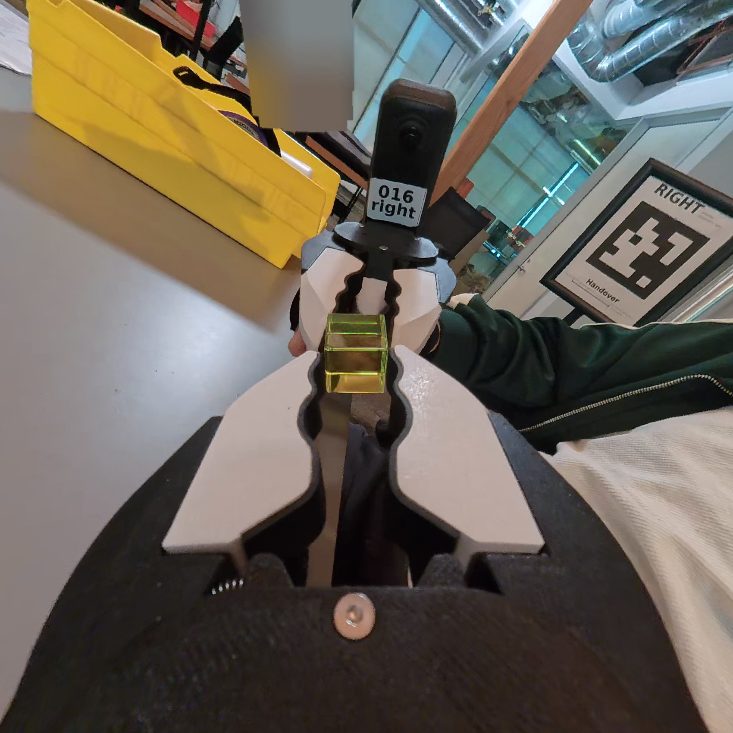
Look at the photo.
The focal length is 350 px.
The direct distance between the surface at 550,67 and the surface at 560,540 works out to 5.74 metres.
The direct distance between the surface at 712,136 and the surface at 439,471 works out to 3.56 metres.
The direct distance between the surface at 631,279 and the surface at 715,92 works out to 3.12 metres.
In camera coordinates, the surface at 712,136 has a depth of 2.38 metres.
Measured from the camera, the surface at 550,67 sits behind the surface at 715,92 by 1.58 metres.
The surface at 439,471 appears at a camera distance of 0.08 metres.
